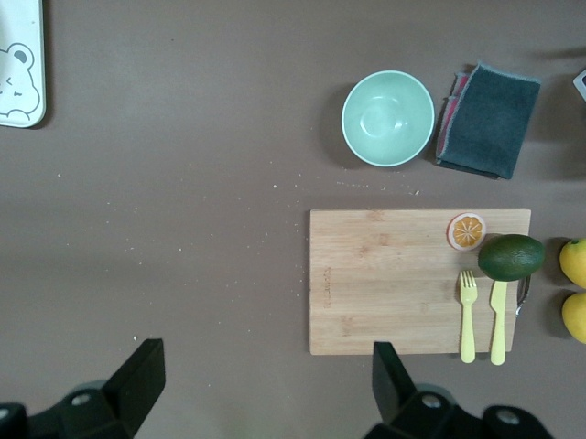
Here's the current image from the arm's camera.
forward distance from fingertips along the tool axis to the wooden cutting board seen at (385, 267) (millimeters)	370
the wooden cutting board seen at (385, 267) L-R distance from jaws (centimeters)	15 right
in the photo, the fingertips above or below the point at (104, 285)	below
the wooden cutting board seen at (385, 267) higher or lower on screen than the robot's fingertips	higher
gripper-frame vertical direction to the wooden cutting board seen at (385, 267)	down
